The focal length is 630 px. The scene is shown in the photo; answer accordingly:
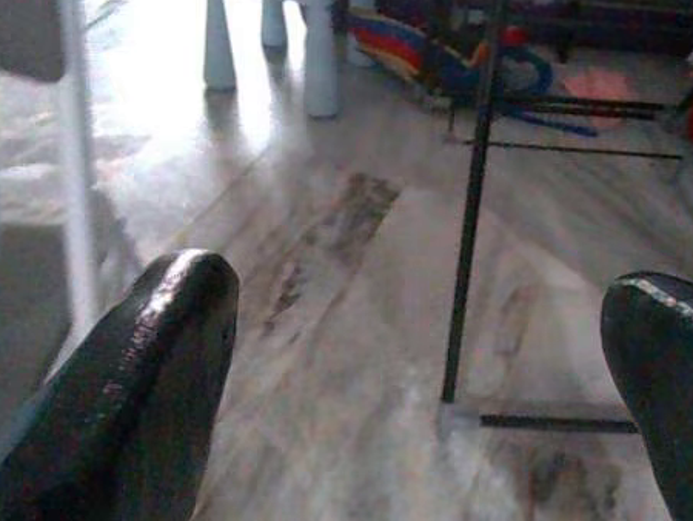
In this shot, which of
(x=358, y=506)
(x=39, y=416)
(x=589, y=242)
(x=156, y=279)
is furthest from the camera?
(x=589, y=242)

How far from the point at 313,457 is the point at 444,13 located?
30.98 inches

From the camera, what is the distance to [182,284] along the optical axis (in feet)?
0.28

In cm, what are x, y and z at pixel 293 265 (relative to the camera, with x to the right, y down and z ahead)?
(-8.3, 0.8, 99.1)

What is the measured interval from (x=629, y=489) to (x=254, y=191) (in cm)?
74.0

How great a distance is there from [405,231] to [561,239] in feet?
0.87

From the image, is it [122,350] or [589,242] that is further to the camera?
[589,242]

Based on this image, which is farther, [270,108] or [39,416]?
[270,108]

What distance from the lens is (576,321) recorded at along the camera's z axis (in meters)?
0.92

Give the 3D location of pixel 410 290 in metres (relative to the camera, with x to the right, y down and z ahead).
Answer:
(0.099, 0.046, 0.961)

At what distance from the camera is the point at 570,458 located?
783 millimetres

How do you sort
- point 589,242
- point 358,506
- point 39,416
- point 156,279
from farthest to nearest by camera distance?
point 589,242 → point 358,506 → point 156,279 → point 39,416

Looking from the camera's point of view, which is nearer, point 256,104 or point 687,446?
point 687,446

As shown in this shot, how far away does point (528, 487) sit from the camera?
0.76 metres

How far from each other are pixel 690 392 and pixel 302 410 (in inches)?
30.47

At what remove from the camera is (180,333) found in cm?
7.7

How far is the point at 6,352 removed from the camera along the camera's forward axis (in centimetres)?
42.6

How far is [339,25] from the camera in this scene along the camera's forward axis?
1281 mm

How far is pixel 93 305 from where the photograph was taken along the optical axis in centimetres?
42.3

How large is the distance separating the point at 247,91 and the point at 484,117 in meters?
0.80

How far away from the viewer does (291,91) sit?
1.33m

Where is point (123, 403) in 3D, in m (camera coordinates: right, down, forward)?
(-0.022, 0.014, 0.064)

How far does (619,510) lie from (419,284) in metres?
0.41
